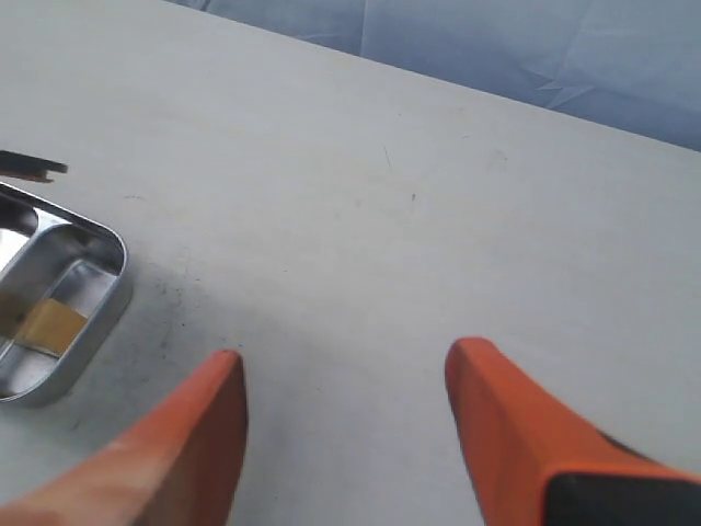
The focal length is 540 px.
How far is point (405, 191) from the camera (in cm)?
55.7
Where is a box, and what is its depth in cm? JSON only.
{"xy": [104, 301], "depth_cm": 40.1}
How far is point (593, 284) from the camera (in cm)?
52.1
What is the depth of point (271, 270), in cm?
49.5
